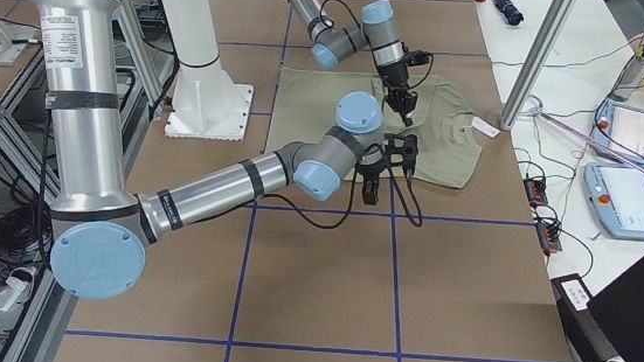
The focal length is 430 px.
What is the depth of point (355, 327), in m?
1.042
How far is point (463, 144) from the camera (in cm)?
139.2
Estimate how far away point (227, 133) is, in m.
1.406
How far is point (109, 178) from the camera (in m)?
0.600
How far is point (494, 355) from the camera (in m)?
1.005
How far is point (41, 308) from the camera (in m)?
1.873
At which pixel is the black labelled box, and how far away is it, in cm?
(591, 350), 106.5 cm
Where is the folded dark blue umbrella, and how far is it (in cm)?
(503, 4), 204.0 cm
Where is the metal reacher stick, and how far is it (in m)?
(606, 147), 1.494 m
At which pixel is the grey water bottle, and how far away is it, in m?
(639, 67), 1.569 m
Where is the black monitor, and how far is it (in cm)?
(643, 312), 86.5 cm
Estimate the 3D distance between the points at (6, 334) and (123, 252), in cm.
161.4
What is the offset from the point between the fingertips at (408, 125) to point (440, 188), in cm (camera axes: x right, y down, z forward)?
10.9, 17.6, 6.3
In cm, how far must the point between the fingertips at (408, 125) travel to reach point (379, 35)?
25.9
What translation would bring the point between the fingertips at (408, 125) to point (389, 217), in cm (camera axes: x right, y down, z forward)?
-5.4, 26.4, -0.4
